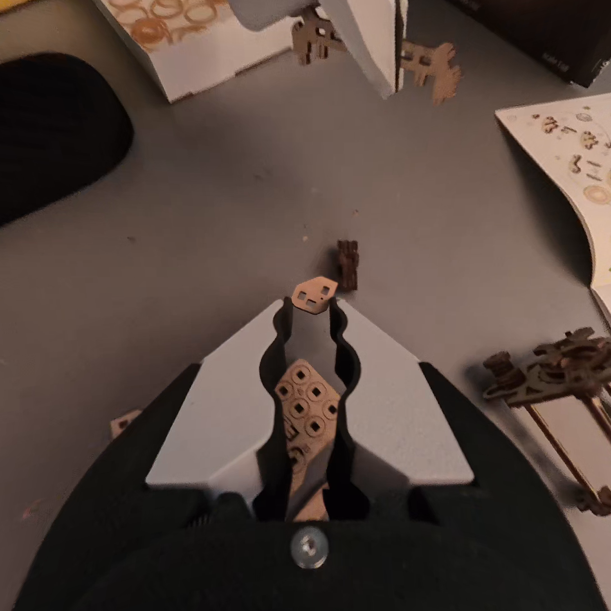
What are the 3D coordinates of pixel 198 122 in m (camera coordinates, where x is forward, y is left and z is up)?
(0.248, 0.078, 0.134)

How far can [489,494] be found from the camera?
5.7cm

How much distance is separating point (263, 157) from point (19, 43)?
0.247 metres

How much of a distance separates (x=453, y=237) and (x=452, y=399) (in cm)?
15.0

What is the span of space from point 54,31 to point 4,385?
1.005 feet

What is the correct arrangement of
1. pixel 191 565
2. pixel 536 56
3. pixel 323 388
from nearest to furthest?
pixel 191 565
pixel 323 388
pixel 536 56

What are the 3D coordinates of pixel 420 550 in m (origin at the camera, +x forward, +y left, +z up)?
(0.046, -0.018, -0.039)

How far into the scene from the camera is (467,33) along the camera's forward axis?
278 millimetres

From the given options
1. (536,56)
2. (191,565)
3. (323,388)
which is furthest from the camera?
(536,56)

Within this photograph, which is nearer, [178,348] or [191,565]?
[191,565]

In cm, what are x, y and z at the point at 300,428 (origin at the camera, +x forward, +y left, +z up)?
(15.5, 0.2, -6.3)

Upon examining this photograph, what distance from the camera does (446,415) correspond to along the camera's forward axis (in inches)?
2.94

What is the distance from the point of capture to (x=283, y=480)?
146 mm

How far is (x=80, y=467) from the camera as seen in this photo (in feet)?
0.510

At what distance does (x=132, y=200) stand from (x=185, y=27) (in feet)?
0.588

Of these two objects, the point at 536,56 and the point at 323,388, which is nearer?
the point at 323,388

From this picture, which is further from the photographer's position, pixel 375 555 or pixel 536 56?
pixel 536 56

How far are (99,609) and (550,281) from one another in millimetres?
234

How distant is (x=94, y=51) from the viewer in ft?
0.933

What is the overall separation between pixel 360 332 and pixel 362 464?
4.9 cm

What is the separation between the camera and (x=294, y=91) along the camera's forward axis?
25.8cm

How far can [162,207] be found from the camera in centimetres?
21.8

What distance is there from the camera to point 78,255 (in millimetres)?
205
